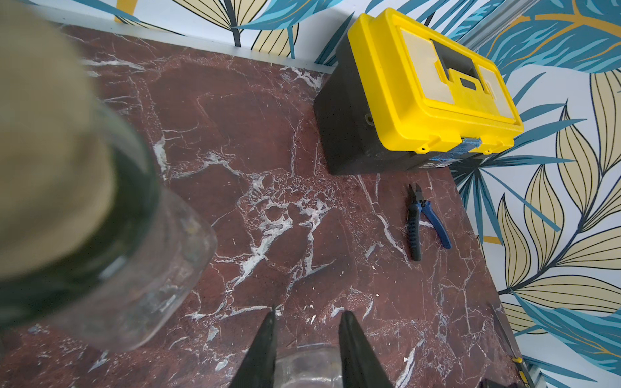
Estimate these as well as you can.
Please estimate how far pixel [211, 304] lies from pixel [173, 187]. Give it in centimeters. Roughly is fine. Don't use digits. fourteen centimetres
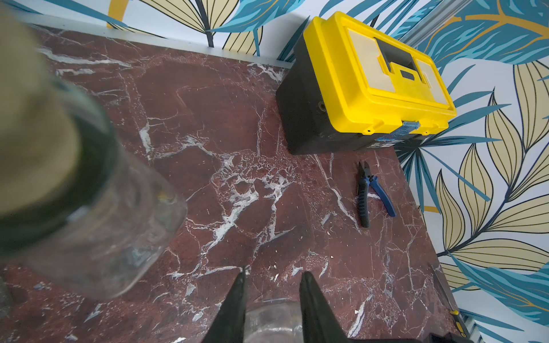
Please estimate how far pixel [411, 201] lies from pixel [355, 130]. Give it in centimeters. Roughly is fine. Don't use digits. forty-two centimetres
